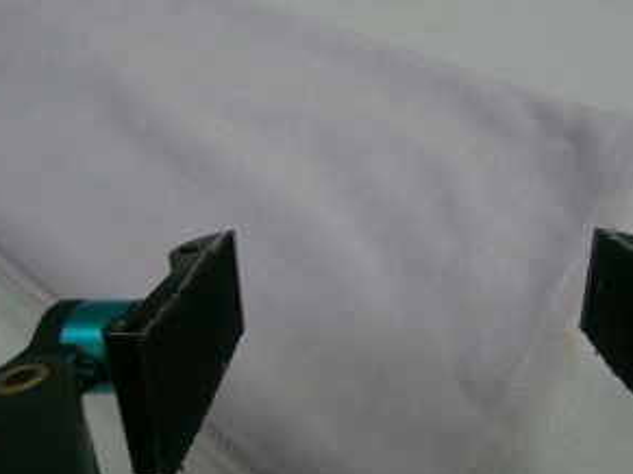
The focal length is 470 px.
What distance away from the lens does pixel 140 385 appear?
2.63 inches

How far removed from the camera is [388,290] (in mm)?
163

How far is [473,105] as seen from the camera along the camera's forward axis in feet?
0.731

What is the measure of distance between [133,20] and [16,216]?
162 millimetres

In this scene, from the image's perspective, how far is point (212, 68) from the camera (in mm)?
262

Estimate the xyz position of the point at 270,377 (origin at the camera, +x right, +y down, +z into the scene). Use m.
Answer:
(-0.014, 0.043, 0.147)

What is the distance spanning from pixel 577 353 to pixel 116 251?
0.544 feet

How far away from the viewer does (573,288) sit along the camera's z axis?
0.155 metres

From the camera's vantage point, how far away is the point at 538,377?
0.451ft

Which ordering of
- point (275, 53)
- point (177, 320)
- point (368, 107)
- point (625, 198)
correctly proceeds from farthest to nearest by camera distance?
point (275, 53)
point (368, 107)
point (625, 198)
point (177, 320)

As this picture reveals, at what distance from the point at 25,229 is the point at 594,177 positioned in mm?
231

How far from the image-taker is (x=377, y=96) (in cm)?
23.4

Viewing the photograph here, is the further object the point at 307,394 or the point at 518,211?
the point at 518,211

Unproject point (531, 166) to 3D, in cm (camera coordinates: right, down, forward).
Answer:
(9.2, -3.0, 19.4)

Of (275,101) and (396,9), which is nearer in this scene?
(275,101)

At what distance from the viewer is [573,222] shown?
17.2cm

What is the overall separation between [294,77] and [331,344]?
0.154 meters

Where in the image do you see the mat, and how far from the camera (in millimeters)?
[479,183], 190 millimeters
